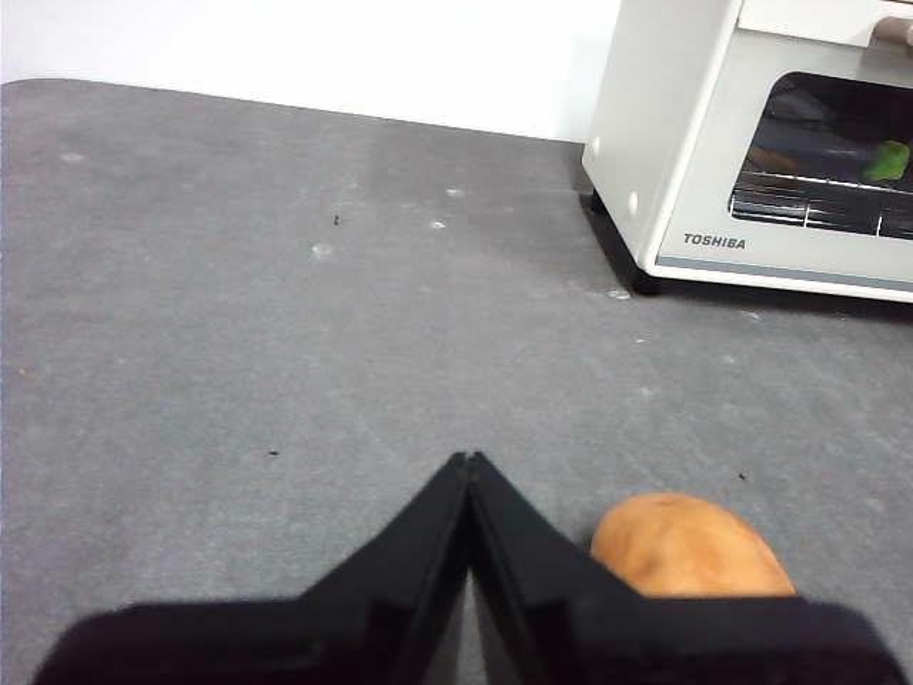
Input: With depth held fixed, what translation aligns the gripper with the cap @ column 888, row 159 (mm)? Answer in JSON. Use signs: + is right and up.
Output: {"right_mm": 249, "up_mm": 38}
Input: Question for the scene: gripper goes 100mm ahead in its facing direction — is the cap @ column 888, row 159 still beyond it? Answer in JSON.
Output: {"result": true}
